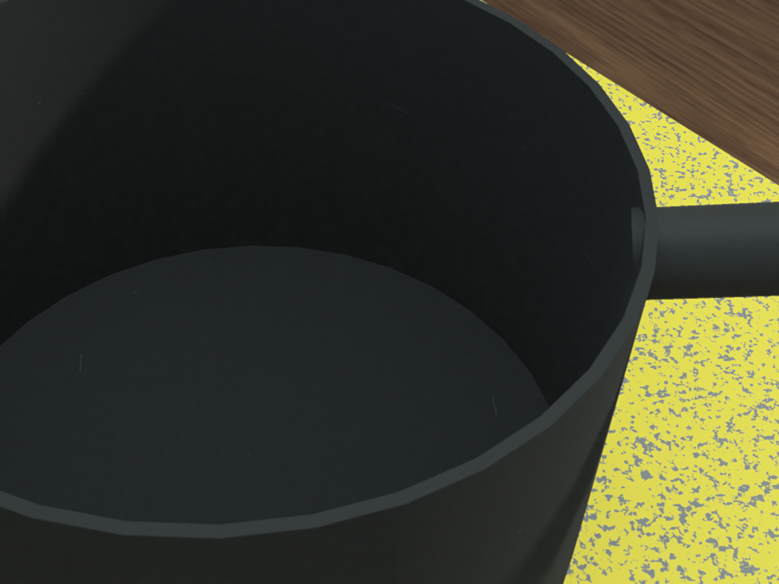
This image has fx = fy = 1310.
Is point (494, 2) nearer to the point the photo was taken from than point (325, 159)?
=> no
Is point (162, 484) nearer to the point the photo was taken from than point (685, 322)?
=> yes
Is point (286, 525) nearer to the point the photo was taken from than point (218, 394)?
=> yes
